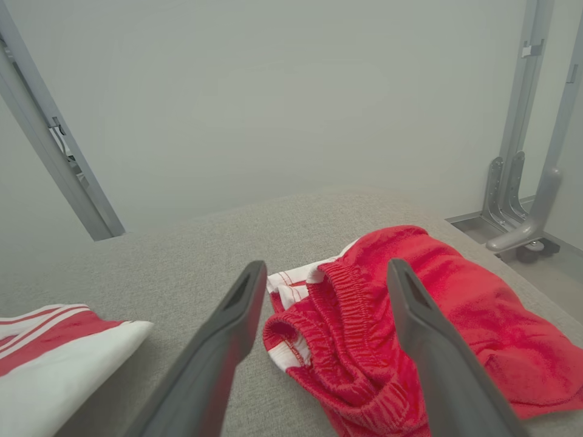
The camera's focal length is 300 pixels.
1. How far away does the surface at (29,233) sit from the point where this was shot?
roughly 69.2cm
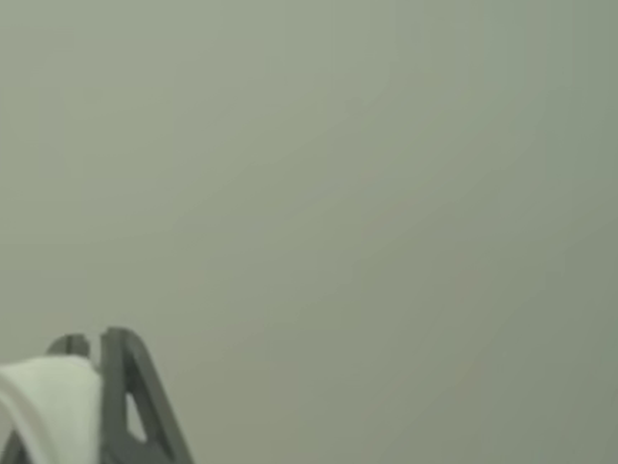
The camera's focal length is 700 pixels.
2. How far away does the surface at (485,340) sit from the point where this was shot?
roughly 49.9cm
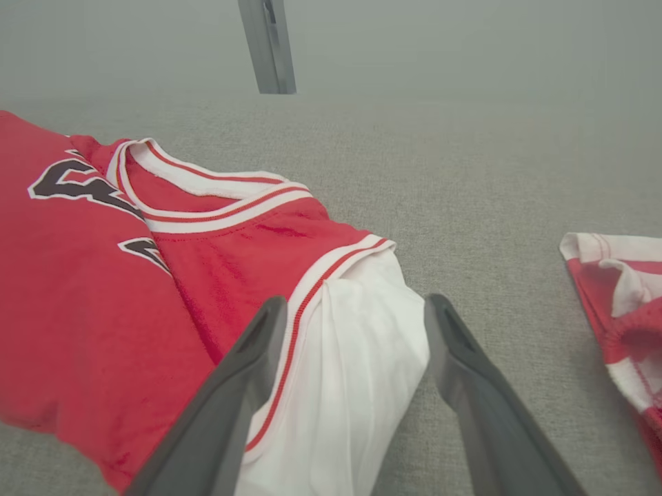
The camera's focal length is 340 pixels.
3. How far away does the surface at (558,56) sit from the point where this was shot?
roughly 51.8cm
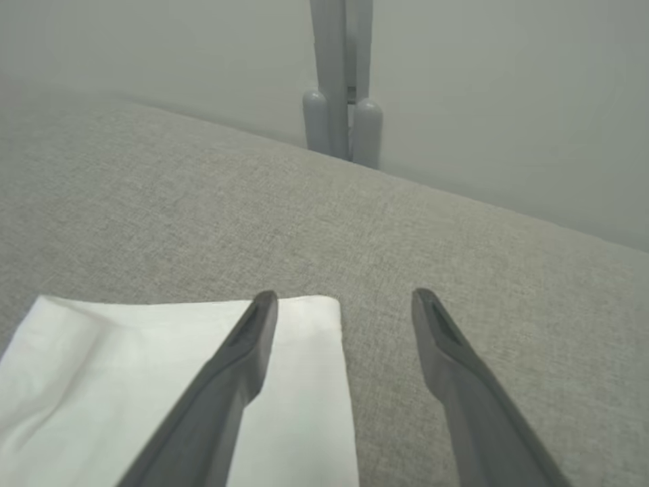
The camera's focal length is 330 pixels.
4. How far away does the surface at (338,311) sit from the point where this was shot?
roughly 13.5cm
